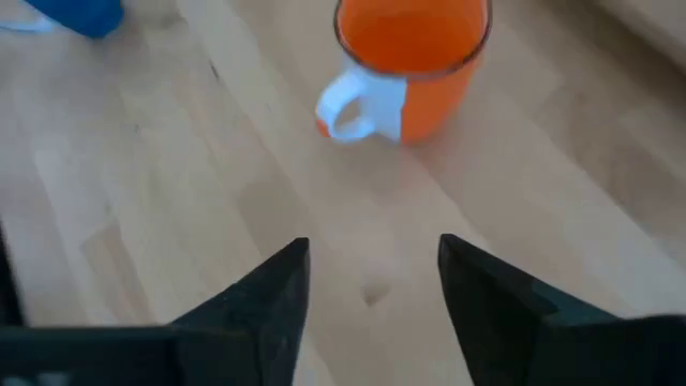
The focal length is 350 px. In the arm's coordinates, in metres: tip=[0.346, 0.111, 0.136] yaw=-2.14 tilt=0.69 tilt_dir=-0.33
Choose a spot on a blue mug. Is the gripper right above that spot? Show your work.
Blue mug: at (91, 16)
Where the gripper would land: (396, 282)
Offset right in the picture ≈ -0.282 m
Offset up in the picture ≈ 0.250 m
Picture right, in the arm's axes = (cos(yaw), sin(yaw)) = (cos(-2.14), sin(-2.14)) = (-0.539, -0.842)
Picture up, in the arm's axes = (-sin(yaw), cos(yaw)) = (0.842, -0.539)
Move = offset right · picture right + offset up · picture up = -0.282 · (-0.539, -0.842) + 0.250 · (0.842, -0.539) = (0.362, 0.103) m
Target = tip + move = (0.346, 0.111) + (0.362, 0.103) = (0.708, 0.214) m
Distance to move = √(0.362² + 0.103²) = 0.376 m
Lined up (within 0.02 m)? 0.376 ≥ 0.02, so no
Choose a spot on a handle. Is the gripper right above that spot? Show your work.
Handle: at (346, 89)
Where the gripper would land: (396, 282)
Offset right in the picture ≈ -0.021 m
Offset up in the picture ≈ 0.105 m
Picture right, in the arm's axes = (cos(yaw), sin(yaw)) = (cos(-2.14), sin(-2.14)) = (-0.539, -0.842)
Picture up, in the arm's axes = (-sin(yaw), cos(yaw)) = (0.842, -0.539)
Move = offset right · picture right + offset up · picture up = -0.021 · (-0.539, -0.842) + 0.105 · (0.842, -0.539) = (0.100, -0.039) m
Target = tip + move = (0.346, 0.111) + (0.100, -0.039) = (0.446, 0.072) m
Distance to move = √(0.100² + (-0.039)²) = 0.107 m
Lined up (within 0.02 m)? 0.107 ≥ 0.02, so no
